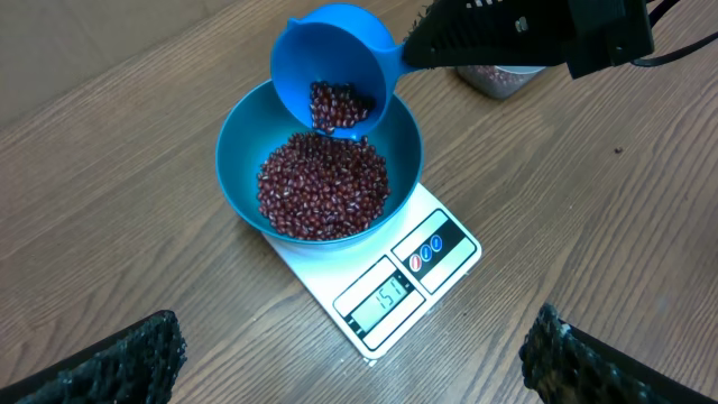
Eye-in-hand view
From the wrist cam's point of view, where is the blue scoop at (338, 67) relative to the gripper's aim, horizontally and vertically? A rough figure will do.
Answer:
left by 2cm, then up by 5cm
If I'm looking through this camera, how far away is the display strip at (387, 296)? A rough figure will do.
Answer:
33cm
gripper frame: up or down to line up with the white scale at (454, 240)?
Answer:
down
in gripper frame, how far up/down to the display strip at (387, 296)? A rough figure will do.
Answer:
down by 15cm
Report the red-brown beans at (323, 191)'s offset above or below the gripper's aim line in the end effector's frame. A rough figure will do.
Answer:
down by 6cm
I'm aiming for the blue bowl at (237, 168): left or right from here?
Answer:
left
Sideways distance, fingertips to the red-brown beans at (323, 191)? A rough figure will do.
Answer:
left by 3cm
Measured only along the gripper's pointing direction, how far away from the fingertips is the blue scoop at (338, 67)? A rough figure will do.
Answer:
19cm
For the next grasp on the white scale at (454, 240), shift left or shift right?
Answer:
right
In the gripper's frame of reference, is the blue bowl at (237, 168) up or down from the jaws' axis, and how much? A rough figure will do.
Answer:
down by 4cm
